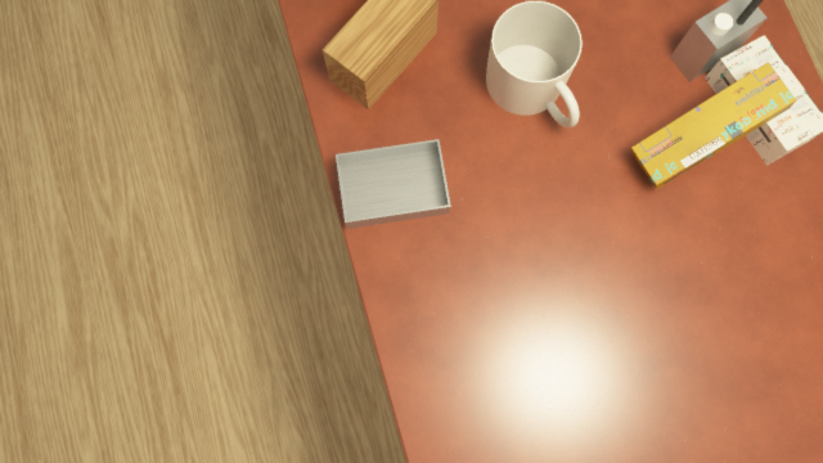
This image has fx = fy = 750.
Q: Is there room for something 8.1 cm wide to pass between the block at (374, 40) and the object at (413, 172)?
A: no
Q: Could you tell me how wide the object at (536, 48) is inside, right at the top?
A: about 8.6 cm
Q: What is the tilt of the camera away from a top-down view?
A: about 14 deg
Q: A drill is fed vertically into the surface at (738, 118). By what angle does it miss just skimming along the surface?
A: about 69 deg
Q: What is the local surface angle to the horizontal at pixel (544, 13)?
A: about 90 deg
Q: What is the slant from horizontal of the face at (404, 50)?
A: about 90 deg
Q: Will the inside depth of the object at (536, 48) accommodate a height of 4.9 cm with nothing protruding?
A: yes
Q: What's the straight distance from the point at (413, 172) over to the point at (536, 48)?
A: about 19.9 cm
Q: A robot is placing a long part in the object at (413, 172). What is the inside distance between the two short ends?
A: about 10.4 cm
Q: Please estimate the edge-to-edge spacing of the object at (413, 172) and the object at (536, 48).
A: about 8.1 cm
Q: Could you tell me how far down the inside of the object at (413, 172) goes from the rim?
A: about 2.5 cm
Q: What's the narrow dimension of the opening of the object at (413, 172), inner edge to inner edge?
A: about 6.9 cm
